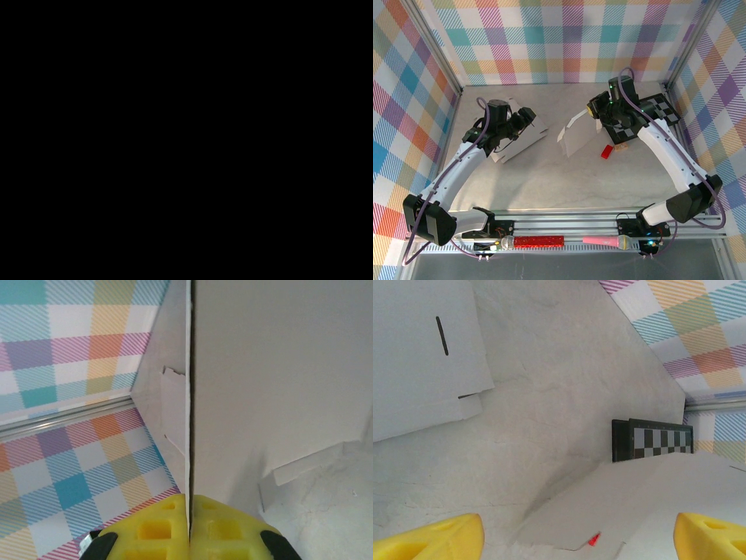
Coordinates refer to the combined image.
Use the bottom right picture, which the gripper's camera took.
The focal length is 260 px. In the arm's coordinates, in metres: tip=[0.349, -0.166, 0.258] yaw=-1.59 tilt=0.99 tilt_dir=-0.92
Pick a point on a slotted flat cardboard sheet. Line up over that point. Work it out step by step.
Slotted flat cardboard sheet: at (412, 358)
Where the gripper would land: (392, 482)
Error right in the image ≈ 0.004 m
Error up in the image ≈ 0.119 m
Image right, in the arm's axes = (cos(yaw), sin(yaw)) = (cos(-1.59), sin(-1.59)) = (-0.019, -1.000)
Image up, in the arm's axes = (-sin(yaw), cos(yaw)) = (1.000, -0.019)
Move = error right * image right + error up * image up = 0.004 * (-0.019, -1.000) + 0.119 * (1.000, -0.019) = (0.119, -0.006) m
Goal = tip + move = (0.349, -0.166) + (0.119, -0.006) = (0.468, -0.172) m
Length of the move = sqrt(0.119^2 + (-0.006)^2) = 0.119 m
Lined up to begin with (within 0.02 m)? 0.119 >= 0.02, so no
